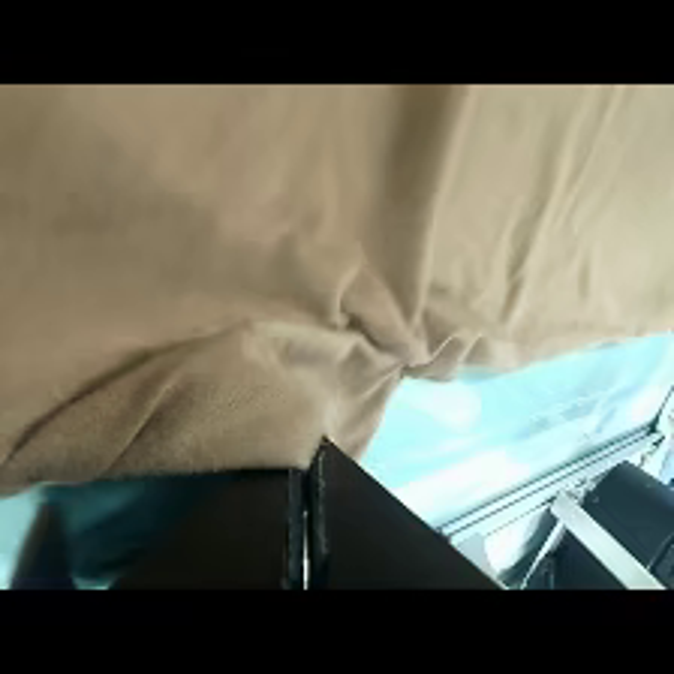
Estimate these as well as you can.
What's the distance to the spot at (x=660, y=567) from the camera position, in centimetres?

It's roughly 60.9 cm from the lens.

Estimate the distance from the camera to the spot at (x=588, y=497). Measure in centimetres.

Looks like 66.6 cm.

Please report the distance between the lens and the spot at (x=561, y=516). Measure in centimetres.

It's about 63.7 cm away.

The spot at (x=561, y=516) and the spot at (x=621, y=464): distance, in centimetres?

Close to 9.4 cm.

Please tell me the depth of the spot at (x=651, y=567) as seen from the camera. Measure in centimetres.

60.4 cm.

